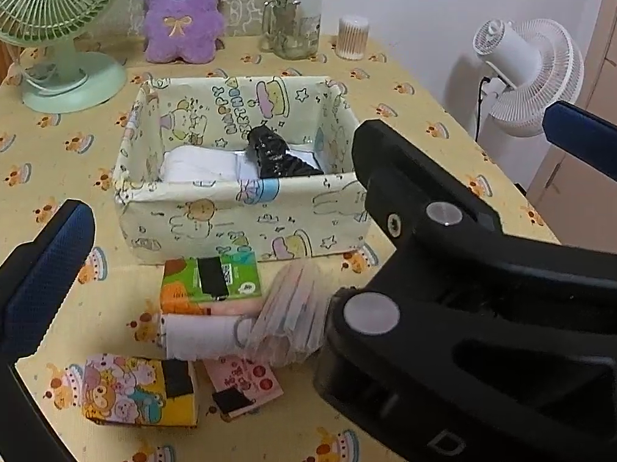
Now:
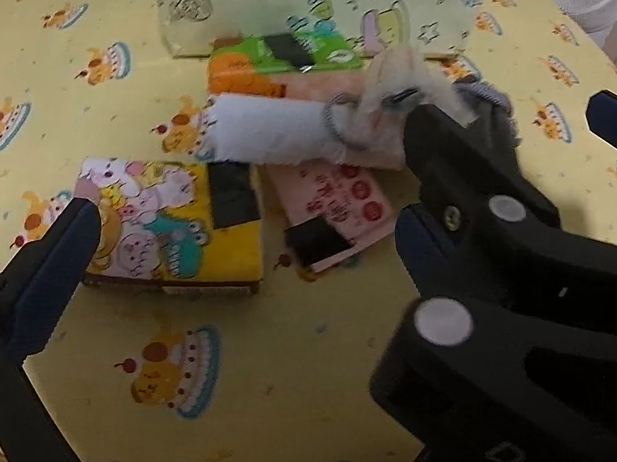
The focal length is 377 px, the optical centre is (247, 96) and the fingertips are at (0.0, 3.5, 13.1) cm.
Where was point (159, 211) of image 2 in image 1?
[136, 386]
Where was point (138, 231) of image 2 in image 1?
[125, 398]
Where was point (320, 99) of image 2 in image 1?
[234, 314]
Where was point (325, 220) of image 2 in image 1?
[236, 389]
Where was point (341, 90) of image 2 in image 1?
[247, 309]
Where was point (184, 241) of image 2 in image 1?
[151, 405]
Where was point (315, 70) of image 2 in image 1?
[229, 299]
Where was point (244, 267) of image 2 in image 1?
[185, 418]
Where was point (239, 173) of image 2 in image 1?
[181, 366]
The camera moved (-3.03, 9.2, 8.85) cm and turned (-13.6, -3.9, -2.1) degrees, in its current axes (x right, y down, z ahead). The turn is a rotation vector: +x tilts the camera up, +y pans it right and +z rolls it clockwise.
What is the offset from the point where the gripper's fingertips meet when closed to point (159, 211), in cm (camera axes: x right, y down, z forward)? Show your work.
In image 1: (136, 386)
Lens distortion: too large to triangulate
Depth ≈ 12.9 cm
Right of the camera ≈ -3.1 cm
Down from the camera ≈ 4.2 cm
From the fingertips = (right, down, depth) − fingertips = (-3.1, 4.2, 12.9) − (0.0, 3.5, 13.1) = (-3.1, 0.7, -0.2) cm
Between the fingers? maybe
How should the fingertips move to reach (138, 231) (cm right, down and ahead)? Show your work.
In image 1: (125, 398)
Lens distortion: too large to triangulate
Depth ≈ 12.3 cm
Right of the camera ≈ -3.8 cm
Down from the camera ≈ 4.8 cm
From the fingertips = (right, down, depth) − fingertips = (-3.8, 4.8, 12.3) − (0.0, 3.5, 13.1) = (-3.8, 1.3, -0.8) cm
Between the fingers? maybe
